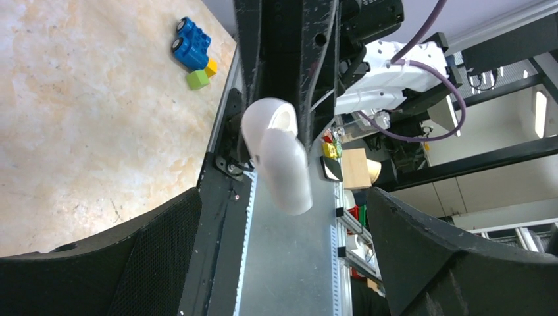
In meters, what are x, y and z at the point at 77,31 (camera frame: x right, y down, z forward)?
(-0.253, -0.155, 0.346)

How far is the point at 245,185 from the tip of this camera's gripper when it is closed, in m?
0.40

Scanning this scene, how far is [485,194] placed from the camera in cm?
387.5

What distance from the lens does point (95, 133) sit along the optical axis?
32.9 centimetres

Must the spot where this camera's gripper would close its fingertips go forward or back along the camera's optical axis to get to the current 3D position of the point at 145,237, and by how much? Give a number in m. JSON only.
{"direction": "back", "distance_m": 0.059}

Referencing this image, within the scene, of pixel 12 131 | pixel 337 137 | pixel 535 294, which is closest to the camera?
pixel 535 294

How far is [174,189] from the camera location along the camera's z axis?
401 mm

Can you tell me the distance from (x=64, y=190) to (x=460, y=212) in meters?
4.68

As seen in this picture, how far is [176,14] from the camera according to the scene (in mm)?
513

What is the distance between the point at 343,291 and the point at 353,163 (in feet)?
6.62

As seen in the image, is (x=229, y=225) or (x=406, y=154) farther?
(x=406, y=154)

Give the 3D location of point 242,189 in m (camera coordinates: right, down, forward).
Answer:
(-0.075, 0.058, 0.522)

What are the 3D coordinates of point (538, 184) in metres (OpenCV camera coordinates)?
(3.316, 0.346, 3.654)

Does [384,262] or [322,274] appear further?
[322,274]

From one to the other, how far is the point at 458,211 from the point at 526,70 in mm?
2210

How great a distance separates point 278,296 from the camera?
1.709 ft

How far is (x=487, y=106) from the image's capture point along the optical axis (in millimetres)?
4171

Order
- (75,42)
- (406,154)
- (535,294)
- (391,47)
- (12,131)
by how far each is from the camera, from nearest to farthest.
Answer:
(535,294)
(12,131)
(75,42)
(391,47)
(406,154)

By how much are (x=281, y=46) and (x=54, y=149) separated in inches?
10.20

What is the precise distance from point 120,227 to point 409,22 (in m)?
0.79

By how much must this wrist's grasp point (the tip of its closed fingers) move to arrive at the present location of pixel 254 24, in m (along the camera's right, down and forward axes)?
(-0.019, -0.108, 0.037)

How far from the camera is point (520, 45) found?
750 mm

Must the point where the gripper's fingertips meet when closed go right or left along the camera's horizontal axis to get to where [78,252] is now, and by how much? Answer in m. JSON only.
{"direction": "left", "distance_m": 0.048}

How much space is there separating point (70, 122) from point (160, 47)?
209 millimetres

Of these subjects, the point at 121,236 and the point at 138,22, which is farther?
the point at 138,22

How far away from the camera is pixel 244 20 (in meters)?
0.19

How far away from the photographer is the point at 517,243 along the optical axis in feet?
9.57
